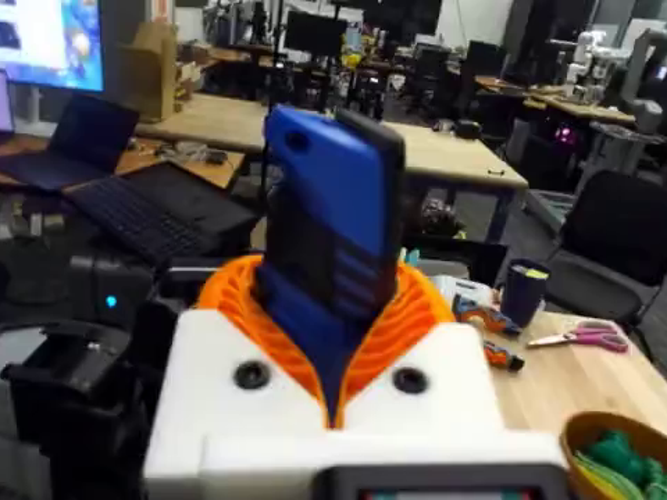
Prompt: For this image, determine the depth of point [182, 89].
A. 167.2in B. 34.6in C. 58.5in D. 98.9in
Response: D

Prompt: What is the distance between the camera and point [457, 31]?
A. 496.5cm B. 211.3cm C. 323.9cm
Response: A

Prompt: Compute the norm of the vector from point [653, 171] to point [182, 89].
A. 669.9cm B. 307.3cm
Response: B

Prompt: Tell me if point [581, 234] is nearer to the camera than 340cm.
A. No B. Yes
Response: B

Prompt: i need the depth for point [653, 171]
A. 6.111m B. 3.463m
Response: B

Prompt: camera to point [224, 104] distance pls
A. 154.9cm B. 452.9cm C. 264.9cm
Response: C

